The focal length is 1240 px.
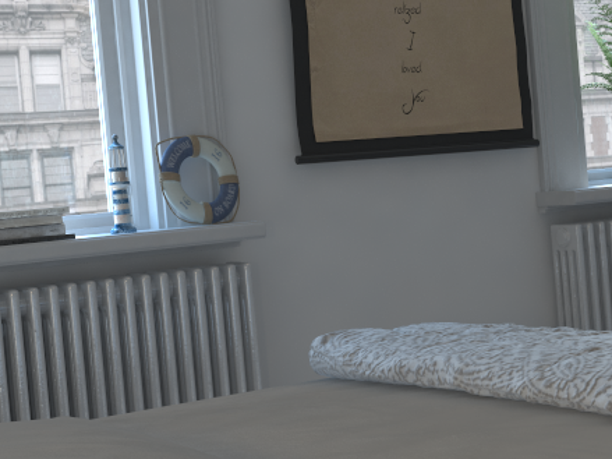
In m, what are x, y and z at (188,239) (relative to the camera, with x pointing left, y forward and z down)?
(0.27, 2.95, 0.02)

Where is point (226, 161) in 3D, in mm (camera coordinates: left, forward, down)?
(198, 3143, -172)

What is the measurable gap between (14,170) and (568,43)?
1654mm

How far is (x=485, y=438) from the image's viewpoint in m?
1.19

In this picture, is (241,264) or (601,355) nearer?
(601,355)

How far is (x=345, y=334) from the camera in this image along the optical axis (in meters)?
1.83

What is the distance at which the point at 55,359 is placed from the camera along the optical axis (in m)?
2.85

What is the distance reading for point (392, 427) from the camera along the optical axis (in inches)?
51.4

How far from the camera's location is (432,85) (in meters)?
3.44

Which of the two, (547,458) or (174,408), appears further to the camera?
(174,408)

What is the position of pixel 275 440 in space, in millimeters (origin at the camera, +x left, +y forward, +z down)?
(32, 1336, 225)

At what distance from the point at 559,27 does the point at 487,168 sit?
0.50m

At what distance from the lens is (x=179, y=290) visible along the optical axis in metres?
2.98

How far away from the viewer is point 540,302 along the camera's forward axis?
11.9ft

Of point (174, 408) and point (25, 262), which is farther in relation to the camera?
point (25, 262)

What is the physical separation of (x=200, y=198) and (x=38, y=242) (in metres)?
0.48

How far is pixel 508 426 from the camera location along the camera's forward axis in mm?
1239

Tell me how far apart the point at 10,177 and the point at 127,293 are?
1.43 feet

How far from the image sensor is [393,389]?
5.22ft

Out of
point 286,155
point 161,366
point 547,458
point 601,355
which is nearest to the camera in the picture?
point 547,458

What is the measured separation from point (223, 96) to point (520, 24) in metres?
0.95

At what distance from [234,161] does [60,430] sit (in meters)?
1.99

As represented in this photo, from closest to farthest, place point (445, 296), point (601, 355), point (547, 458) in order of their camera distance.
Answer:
point (547, 458) < point (601, 355) < point (445, 296)
